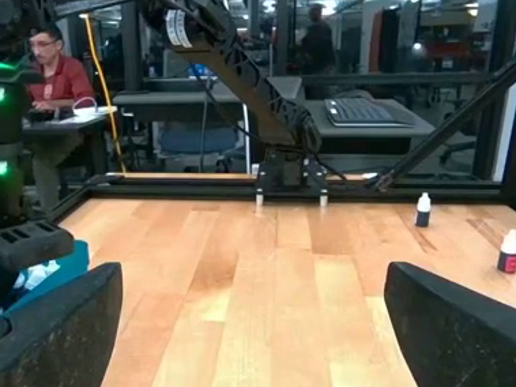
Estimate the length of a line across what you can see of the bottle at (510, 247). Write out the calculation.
Actual span ≈ 5.2 cm
Opposite edges: (506, 273), (514, 229)
Span in the image = √((514 − 506)² + (273 − 229)²) = 45 px
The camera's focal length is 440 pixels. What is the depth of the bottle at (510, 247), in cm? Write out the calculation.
Depth = focal length × actual span / span in the image = 440 × 5.2 / 45 = 50.8 cm
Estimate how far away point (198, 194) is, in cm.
78.2
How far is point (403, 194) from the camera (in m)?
0.75
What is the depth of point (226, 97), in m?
1.08
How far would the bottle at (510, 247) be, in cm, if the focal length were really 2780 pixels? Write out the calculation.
Depth = focal length × actual span / span in the image = 2780 × 5.2 / 45 = 321.2 cm
